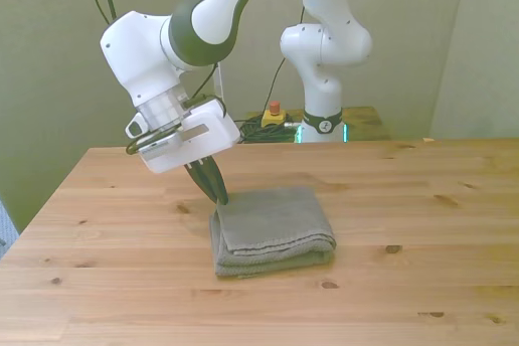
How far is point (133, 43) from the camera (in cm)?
60.1
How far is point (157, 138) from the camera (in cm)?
69.4
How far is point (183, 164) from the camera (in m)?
0.713
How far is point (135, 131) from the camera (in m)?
0.686
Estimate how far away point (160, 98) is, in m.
0.627
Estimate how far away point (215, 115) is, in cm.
62.8
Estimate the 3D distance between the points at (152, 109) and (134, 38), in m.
0.109
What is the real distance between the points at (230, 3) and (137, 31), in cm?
15.0
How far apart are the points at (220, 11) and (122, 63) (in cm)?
17.2
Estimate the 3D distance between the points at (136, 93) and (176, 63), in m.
0.081
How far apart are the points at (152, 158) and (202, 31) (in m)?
0.266
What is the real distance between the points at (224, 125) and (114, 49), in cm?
20.2
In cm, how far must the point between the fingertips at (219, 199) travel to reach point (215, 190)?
3.0
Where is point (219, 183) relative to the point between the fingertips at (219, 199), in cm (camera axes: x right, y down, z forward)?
0.2, -3.1, -1.8
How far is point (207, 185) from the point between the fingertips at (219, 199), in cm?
3.6
